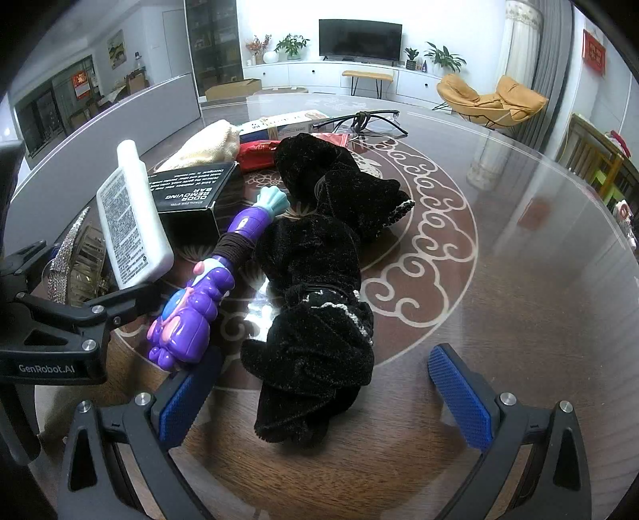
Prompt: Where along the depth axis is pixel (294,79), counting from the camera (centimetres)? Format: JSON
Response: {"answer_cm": 213.5}

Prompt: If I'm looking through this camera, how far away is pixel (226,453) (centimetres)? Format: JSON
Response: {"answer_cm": 8.4}

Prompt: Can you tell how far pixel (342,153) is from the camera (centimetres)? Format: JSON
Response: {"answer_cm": 15.9}

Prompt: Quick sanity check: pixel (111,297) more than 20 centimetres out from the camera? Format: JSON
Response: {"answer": false}

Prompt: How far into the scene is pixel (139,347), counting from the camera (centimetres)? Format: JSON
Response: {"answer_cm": 11.2}

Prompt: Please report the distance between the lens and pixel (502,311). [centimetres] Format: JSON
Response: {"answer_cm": 12.4}

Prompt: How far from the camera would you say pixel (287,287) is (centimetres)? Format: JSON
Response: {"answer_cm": 11.4}

